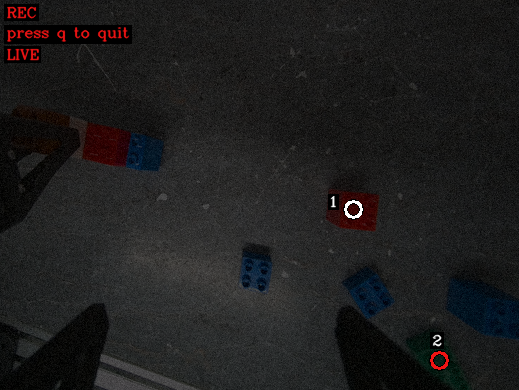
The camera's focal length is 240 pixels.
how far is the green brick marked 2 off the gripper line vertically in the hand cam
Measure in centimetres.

down by 16.2cm

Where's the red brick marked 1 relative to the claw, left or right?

right

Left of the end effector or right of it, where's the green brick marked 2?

right

